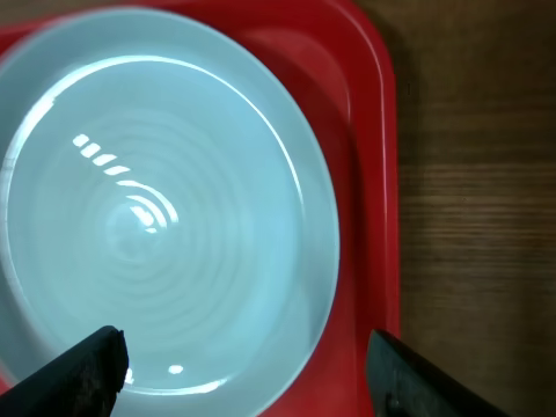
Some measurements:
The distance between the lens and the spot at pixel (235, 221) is 6.5 inches.
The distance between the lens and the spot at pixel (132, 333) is 7.0 inches.
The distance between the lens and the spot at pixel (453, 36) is 5.9 inches.
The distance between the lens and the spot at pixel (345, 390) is 6.5 inches.
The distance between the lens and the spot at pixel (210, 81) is 6.3 inches.
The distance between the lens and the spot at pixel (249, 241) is 6.5 inches.
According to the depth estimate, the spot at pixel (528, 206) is 5.9 inches from the camera.
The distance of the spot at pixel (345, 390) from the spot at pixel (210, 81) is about 5.7 inches.
